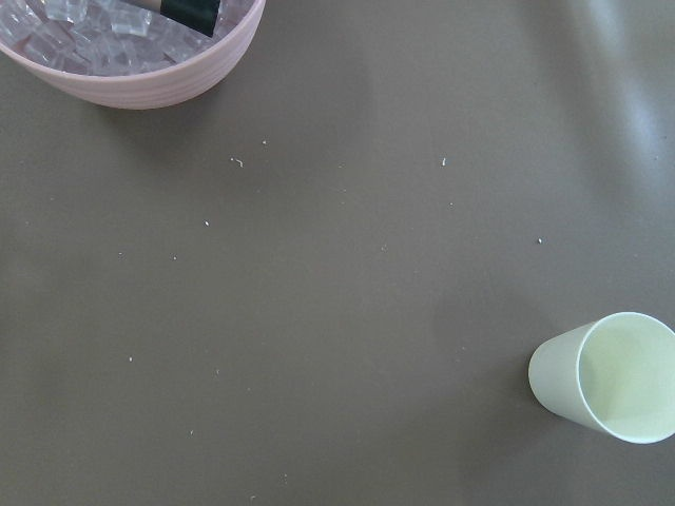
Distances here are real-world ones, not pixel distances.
The point at (61, 448) and the point at (515, 136) sit about 41.5 cm from each other.
The depth at the point at (515, 136) is 41.6 cm.
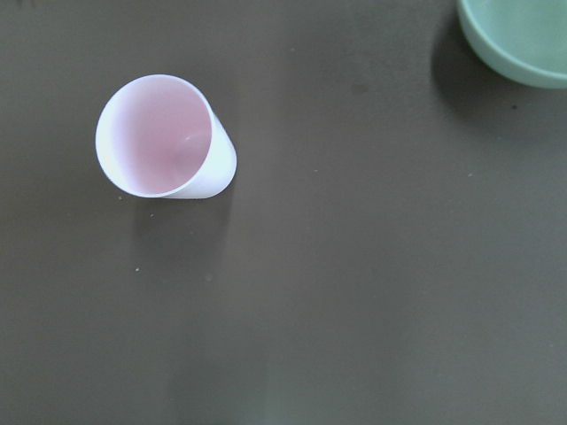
The point at (283, 367) and the point at (471, 156) sit about 20.5 cm from each other.
The depth at the point at (273, 337) is 30.4 cm.
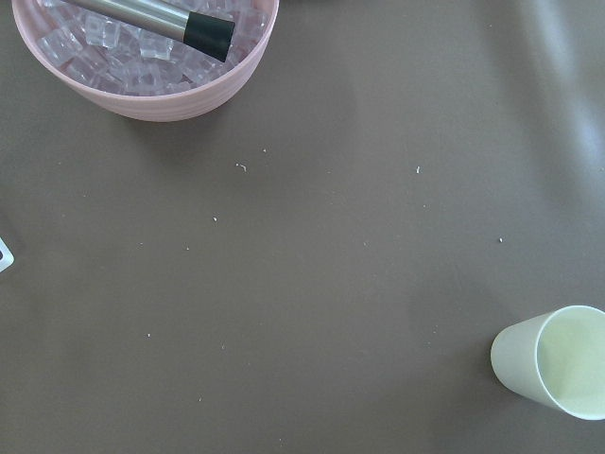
The point at (273, 67) and the point at (573, 120) sit about 31.2 cm from each other.
The depth at the point at (136, 315) is 36.2 cm.
